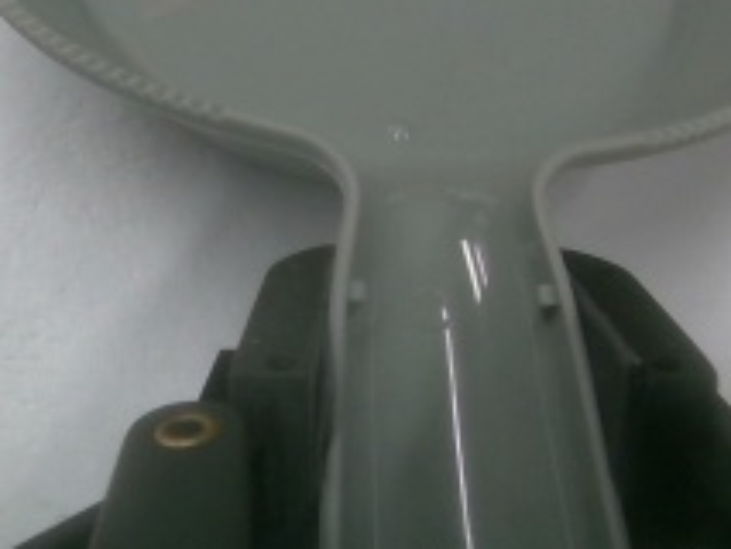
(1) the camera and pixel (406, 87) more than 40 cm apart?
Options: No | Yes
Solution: No
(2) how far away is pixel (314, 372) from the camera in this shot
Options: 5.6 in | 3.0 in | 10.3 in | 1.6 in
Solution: 3.0 in
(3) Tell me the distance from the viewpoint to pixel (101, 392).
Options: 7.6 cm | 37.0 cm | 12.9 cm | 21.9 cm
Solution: 12.9 cm
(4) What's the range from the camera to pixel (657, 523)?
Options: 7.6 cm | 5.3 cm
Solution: 7.6 cm
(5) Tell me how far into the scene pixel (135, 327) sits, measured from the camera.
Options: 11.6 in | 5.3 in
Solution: 5.3 in
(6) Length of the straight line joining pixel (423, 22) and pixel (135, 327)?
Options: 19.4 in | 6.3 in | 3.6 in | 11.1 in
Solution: 3.6 in
